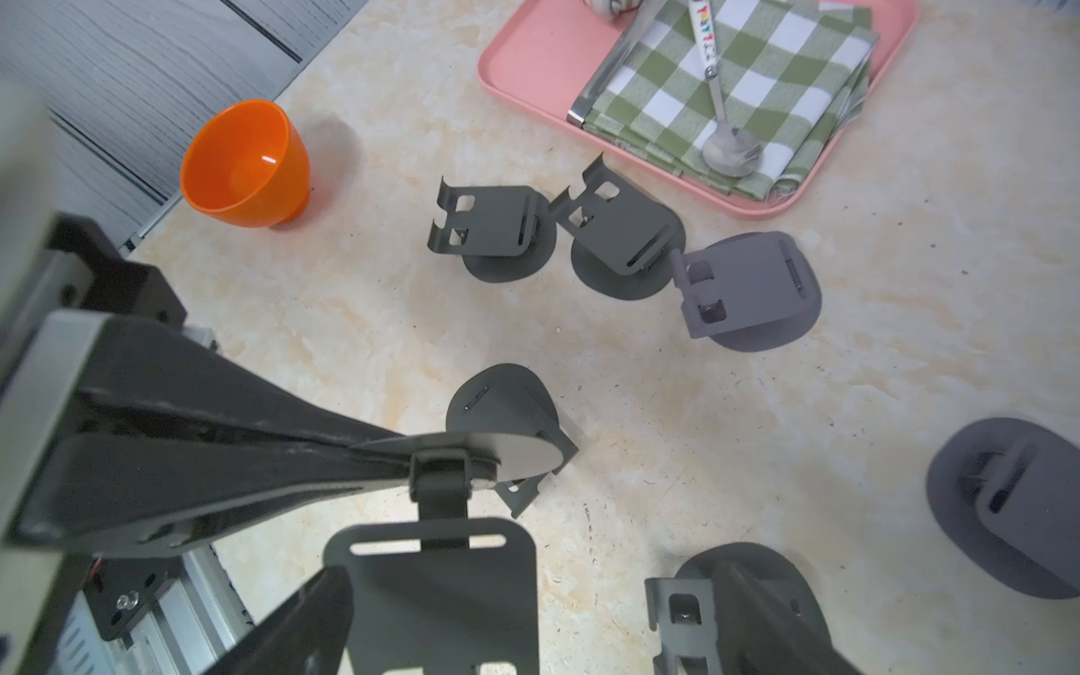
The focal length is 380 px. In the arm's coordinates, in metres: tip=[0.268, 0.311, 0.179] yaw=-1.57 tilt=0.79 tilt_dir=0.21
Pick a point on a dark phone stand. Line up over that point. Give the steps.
Dark phone stand: pixel (432, 584)
Where the gripper would land: (540, 569)
Offset right in the picture ≈ -0.028 m
Offset up in the picture ≈ -0.004 m
Picture right, in the arm's axes = (cos(yaw), sin(yaw)) = (cos(-1.57), sin(-1.57)) = (0.001, -1.000)
Picture up, in the arm's axes = (-sin(yaw), cos(yaw)) = (1.000, 0.001)
Move = offset right × picture right + offset up × picture up = -0.028 × (0.001, -1.000) + (-0.004) × (1.000, 0.001) = (-0.004, 0.028) m
Goal = tip + move = (0.268, 0.311) + (-0.004, 0.028) = (0.264, 0.339) m
Distance to move = √((-0.004)² + 0.028²) = 0.028 m
Lined up before moving (within 0.02 m)? 0.028 ≥ 0.02, so no
